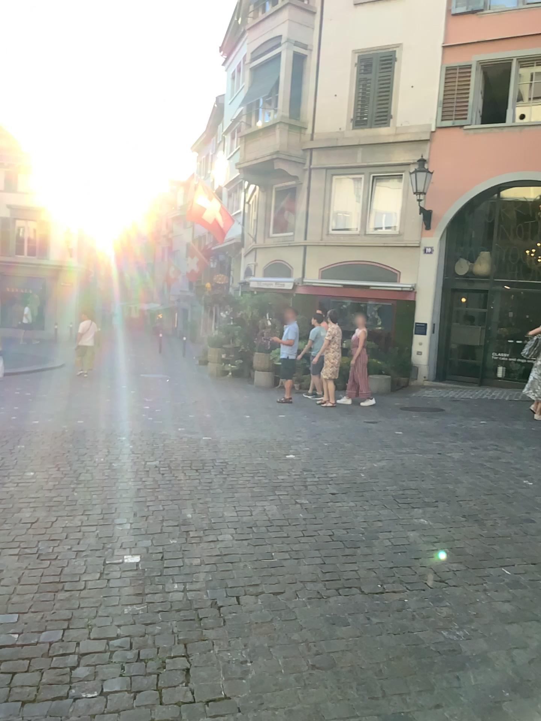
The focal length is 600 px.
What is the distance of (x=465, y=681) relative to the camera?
7.58ft

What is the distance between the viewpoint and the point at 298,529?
400cm

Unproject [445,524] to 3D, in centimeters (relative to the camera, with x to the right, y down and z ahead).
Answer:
(123, 120, 423)

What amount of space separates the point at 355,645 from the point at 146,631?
2.97 feet

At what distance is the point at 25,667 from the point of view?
2344 millimetres

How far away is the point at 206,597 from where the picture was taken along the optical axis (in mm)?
2977

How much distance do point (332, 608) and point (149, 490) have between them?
7.18ft

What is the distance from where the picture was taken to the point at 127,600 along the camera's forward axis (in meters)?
2.92

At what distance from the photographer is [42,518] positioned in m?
4.02

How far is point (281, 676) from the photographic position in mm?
2316

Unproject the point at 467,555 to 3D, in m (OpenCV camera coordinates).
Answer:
(1.20, 1.22, 3.66)

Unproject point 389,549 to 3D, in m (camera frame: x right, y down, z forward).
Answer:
(0.73, 1.21, 3.71)

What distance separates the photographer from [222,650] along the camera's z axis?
2492 millimetres

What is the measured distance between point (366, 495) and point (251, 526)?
1198 millimetres

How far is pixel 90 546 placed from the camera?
11.7 feet
